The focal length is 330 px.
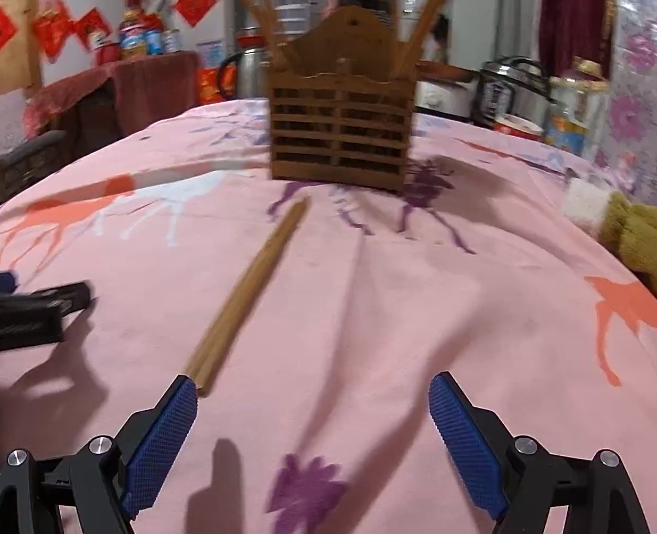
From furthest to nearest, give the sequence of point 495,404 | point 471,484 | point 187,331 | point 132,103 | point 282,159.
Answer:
point 132,103 > point 282,159 > point 187,331 > point 495,404 > point 471,484

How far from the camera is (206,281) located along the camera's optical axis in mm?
199

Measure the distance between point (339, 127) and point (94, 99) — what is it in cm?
190.9

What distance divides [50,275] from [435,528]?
299 mm

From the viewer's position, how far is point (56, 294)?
133 millimetres

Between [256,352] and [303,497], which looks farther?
[256,352]

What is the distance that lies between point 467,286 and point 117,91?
6.056 feet

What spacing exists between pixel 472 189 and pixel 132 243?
1.149 ft

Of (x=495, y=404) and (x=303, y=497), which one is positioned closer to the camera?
(x=303, y=497)

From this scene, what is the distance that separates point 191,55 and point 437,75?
179.6 centimetres

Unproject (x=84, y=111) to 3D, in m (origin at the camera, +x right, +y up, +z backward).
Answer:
(-1.514, 1.025, -1.465)

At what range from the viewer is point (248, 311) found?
177 mm

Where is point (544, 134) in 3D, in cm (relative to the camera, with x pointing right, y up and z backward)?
(55.3, 34.8, -65.4)

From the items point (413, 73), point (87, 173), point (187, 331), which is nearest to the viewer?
point (187, 331)

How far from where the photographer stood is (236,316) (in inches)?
6.80

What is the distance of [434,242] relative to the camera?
0.249 metres

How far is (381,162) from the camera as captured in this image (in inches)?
12.19

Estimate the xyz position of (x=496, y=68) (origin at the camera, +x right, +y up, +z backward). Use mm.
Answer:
(518, 616, -771)

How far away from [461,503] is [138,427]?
11.9 cm

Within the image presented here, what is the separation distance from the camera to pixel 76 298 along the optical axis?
0.504ft

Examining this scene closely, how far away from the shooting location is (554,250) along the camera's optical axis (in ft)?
0.828

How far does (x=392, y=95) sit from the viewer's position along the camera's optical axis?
0.266 meters

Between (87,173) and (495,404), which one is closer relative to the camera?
(495,404)
